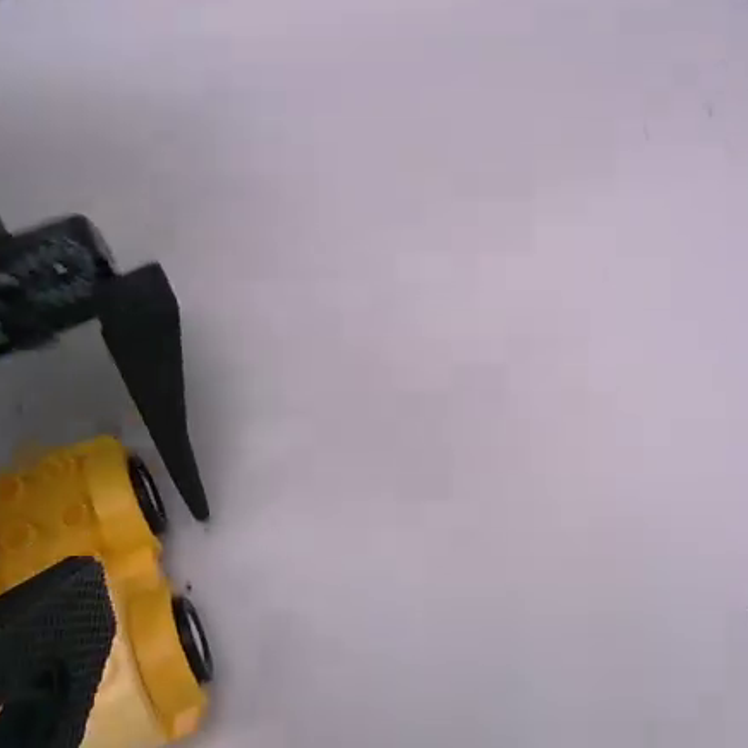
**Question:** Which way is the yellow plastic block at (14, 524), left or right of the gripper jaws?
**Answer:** left

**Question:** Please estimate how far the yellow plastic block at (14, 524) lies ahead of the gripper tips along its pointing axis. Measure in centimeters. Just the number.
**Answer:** 8.5

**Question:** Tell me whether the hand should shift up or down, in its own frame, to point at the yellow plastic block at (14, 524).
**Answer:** down

